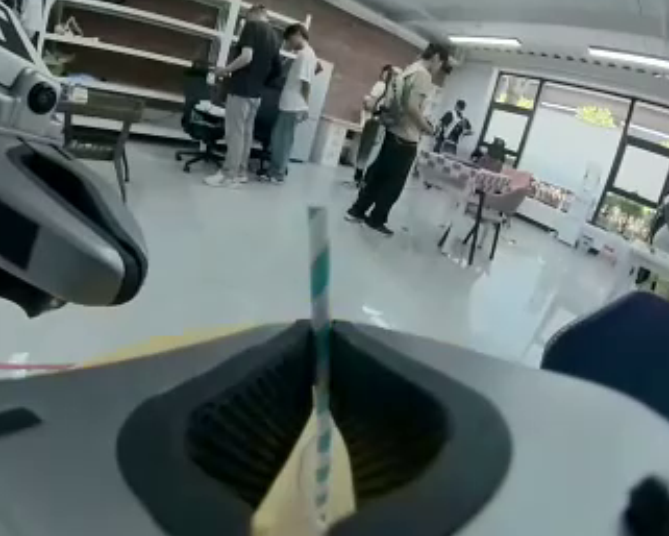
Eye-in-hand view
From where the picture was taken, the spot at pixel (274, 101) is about 10.0ft away.
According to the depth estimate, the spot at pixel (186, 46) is 10.2ft from the camera.
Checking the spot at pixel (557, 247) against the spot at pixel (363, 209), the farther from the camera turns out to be the spot at pixel (557, 247).
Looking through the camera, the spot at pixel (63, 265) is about 0.3ft away.
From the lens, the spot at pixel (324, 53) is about 13.4ft away.
